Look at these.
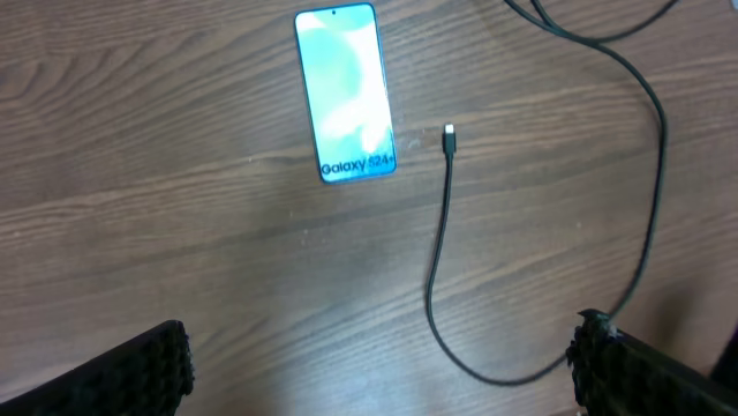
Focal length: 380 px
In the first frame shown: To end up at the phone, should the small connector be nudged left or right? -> Left
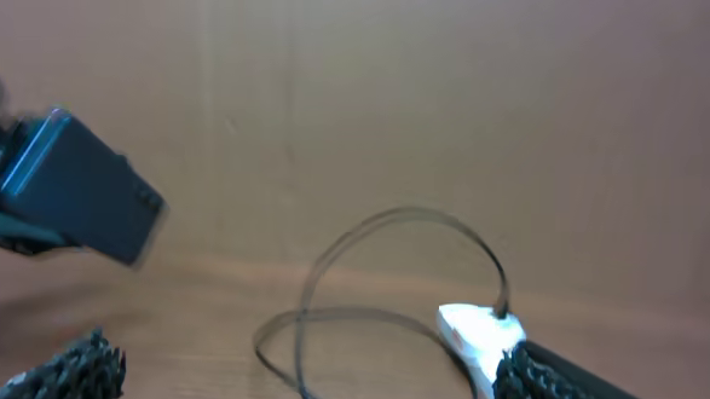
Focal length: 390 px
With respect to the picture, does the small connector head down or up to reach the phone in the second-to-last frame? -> Up
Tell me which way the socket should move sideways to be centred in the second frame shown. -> Left
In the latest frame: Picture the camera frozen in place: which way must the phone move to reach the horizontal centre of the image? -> Right
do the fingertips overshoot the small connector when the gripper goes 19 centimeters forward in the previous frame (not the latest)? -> Nope
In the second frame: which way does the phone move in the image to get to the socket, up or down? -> Down
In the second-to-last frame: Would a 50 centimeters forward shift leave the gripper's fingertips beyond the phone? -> Yep
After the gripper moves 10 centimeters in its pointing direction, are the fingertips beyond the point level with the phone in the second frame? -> Nope
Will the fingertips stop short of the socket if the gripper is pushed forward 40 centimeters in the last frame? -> Nope
